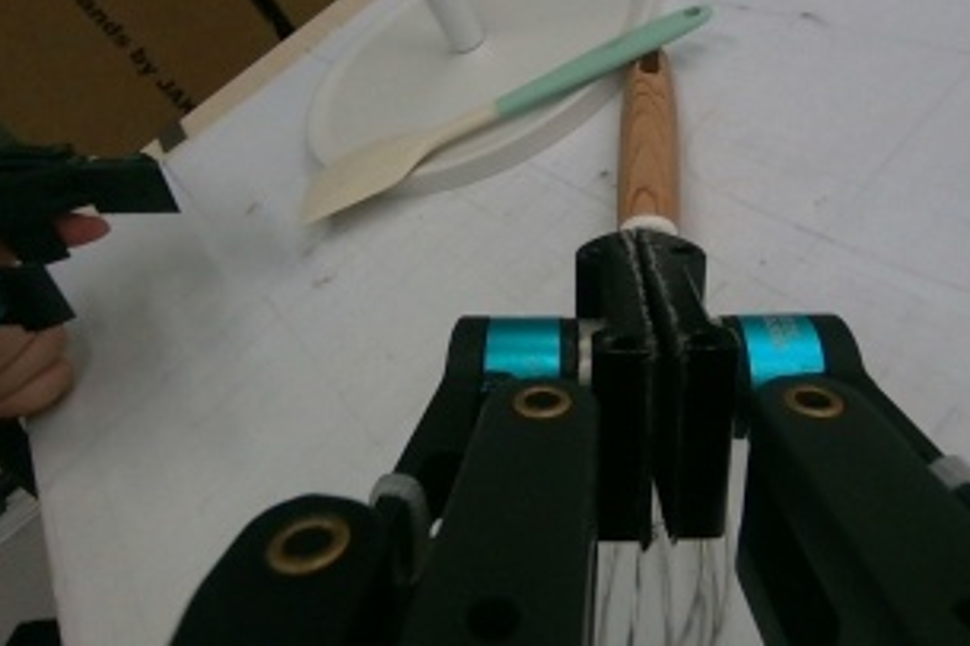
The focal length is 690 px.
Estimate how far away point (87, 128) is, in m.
1.680
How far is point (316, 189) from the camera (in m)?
0.332
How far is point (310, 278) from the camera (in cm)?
31.8
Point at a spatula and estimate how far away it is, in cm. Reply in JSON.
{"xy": [376, 163], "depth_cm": 32.4}
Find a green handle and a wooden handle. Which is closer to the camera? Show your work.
Green handle: pixel (631, 46), depth ≈ 30.2 cm
Wooden handle: pixel (650, 147), depth ≈ 26.0 cm
Comparison: 26.0 < 30.2
Closer to the camera: wooden handle
